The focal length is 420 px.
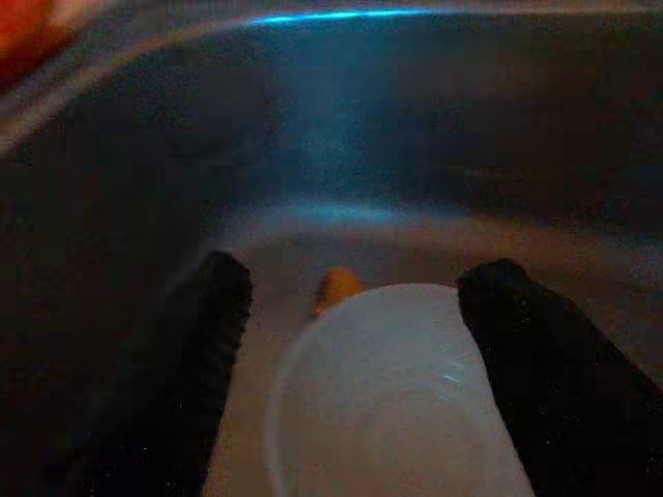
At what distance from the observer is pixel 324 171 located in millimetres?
323

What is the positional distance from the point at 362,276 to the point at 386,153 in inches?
3.82

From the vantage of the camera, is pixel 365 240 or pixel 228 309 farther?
pixel 365 240

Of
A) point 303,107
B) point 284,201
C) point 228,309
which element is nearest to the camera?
point 228,309

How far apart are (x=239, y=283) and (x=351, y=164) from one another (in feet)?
0.767

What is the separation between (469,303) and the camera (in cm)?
9.8

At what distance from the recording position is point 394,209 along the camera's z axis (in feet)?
1.099

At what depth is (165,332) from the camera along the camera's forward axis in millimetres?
69

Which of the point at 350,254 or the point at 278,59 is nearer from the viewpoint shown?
the point at 278,59

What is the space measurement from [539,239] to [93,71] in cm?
32.2

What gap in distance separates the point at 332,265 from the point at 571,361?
0.891 ft

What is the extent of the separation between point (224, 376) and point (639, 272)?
327mm

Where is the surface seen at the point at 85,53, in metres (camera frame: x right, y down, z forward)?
(-0.144, -0.110, 0.244)

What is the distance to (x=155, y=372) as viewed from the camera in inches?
2.43

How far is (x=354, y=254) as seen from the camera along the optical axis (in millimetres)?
337

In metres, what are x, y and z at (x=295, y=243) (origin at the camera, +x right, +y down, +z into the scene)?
(-0.028, 0.002, 0.343)

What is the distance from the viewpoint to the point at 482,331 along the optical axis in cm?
9.2

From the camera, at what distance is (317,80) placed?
27.3 cm

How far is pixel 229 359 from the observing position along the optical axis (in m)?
0.083

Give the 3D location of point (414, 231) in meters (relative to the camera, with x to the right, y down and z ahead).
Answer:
(0.068, -0.008, 0.335)

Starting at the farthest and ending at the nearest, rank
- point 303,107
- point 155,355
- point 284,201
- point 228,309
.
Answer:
point 284,201 → point 303,107 → point 228,309 → point 155,355

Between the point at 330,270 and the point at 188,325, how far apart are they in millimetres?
261

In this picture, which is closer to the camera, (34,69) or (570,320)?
(570,320)
